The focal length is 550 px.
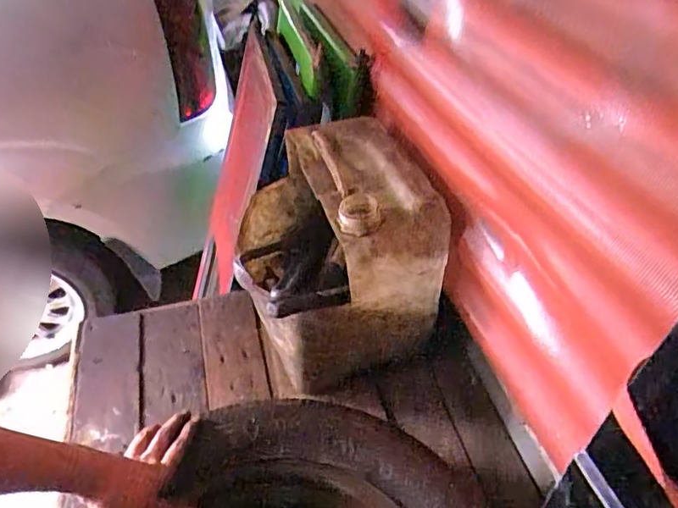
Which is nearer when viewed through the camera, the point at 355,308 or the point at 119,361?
the point at 355,308

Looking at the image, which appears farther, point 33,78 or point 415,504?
point 33,78

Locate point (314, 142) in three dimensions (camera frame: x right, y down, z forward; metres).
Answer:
(-0.034, -0.158, 0.786)

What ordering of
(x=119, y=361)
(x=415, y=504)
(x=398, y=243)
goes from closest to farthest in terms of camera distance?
(x=415, y=504) < (x=398, y=243) < (x=119, y=361)

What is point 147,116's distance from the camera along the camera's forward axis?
145.8cm

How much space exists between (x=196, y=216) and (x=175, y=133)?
0.246 meters

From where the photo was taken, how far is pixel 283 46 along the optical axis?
1034mm

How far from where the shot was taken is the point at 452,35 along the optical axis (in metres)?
0.634

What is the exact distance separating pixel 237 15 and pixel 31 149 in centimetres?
116.0

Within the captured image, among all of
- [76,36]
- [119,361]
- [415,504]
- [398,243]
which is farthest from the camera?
[76,36]

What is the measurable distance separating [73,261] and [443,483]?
1263 mm

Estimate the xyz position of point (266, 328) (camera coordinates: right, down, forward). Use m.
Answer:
(-0.106, 0.109, 0.810)

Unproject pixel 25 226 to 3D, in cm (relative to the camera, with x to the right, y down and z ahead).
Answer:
(-83.9, -7.4, 147.8)

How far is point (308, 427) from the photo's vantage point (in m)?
0.655

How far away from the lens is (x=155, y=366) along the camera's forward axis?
2.855 feet

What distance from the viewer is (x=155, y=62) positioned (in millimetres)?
1371

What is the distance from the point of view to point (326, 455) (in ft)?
2.092

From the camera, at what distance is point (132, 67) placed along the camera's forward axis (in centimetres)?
138.8

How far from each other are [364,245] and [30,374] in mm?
1428

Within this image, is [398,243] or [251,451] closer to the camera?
[251,451]

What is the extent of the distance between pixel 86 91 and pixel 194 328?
861mm

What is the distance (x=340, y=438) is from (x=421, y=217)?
28.9cm

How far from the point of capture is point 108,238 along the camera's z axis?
1490mm
